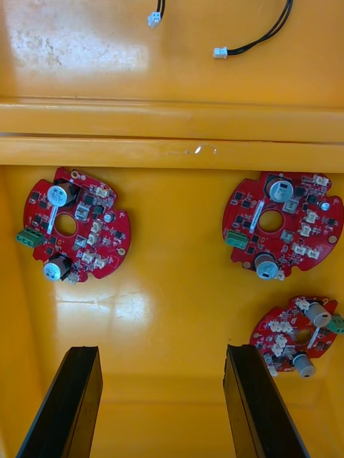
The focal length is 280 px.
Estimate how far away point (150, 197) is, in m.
0.225
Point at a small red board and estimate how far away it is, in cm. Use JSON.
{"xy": [261, 336], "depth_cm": 25.6}
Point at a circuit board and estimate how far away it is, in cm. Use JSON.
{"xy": [94, 245], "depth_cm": 22.7}
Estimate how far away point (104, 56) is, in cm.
19.1
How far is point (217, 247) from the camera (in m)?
0.240
